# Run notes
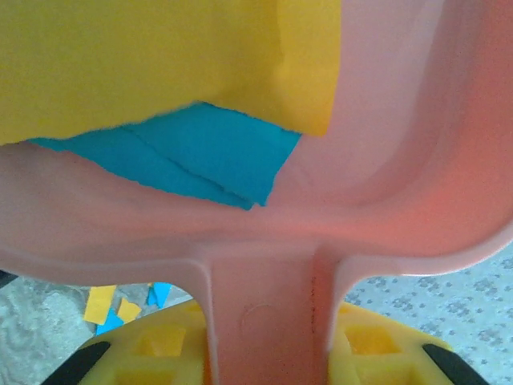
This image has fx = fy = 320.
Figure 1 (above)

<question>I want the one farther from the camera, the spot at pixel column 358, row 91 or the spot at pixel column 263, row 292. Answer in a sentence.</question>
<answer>Between the spot at pixel column 358, row 91 and the spot at pixel column 263, row 292, the greater distance from the camera belongs to the spot at pixel column 358, row 91.</answer>
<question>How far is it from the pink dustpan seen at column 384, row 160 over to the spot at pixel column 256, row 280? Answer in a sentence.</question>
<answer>In the real scene, the pink dustpan seen at column 384, row 160 and the spot at pixel column 256, row 280 are separated by 2.2 inches, point to point.</answer>
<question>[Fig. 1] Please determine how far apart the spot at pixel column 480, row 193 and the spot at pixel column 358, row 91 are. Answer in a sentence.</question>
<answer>From the spot at pixel column 480, row 193 to the spot at pixel column 358, row 91 it is 1.7 inches.</answer>
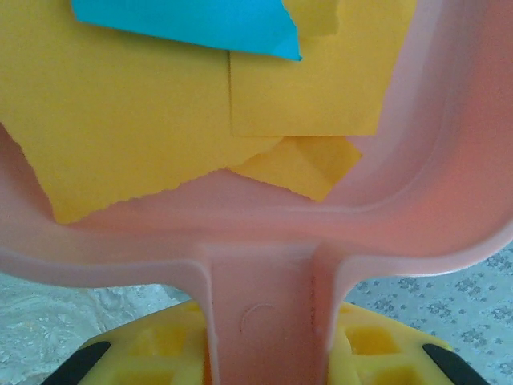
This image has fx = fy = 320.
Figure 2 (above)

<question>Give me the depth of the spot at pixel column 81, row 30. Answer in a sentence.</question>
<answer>The scene depth at the spot at pixel column 81, row 30 is 2.8 inches.</answer>
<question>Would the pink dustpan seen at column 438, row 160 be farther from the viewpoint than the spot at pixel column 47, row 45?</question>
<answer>Yes</answer>
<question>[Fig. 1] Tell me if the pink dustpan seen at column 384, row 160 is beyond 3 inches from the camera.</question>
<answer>Yes</answer>
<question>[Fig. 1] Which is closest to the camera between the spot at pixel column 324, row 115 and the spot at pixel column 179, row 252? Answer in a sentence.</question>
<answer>The nearer to the camera, of the spot at pixel column 324, row 115 and the spot at pixel column 179, row 252, is the spot at pixel column 179, row 252.</answer>
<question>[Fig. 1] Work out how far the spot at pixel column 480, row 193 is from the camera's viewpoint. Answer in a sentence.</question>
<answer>The range from the camera to the spot at pixel column 480, row 193 is 3.1 inches.</answer>
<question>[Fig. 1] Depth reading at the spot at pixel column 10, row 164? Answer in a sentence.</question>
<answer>The z-distance from the camera to the spot at pixel column 10, row 164 is 3.0 inches.</answer>
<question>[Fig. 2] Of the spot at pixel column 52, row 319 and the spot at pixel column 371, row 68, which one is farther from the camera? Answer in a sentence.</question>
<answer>Of the spot at pixel column 371, row 68 and the spot at pixel column 52, row 319, the one sitting further away is the spot at pixel column 52, row 319.</answer>
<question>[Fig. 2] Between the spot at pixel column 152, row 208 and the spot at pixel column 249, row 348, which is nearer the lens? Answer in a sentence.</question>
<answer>Of the spot at pixel column 249, row 348 and the spot at pixel column 152, row 208, the camera is closer to the spot at pixel column 249, row 348.</answer>
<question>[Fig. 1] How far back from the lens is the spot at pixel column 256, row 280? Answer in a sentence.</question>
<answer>The photo places the spot at pixel column 256, row 280 at a depth of 2.6 inches.</answer>
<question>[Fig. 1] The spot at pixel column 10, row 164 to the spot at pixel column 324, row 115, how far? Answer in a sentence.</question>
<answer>distance from the spot at pixel column 10, row 164 to the spot at pixel column 324, row 115 is roughly 3.1 inches</answer>
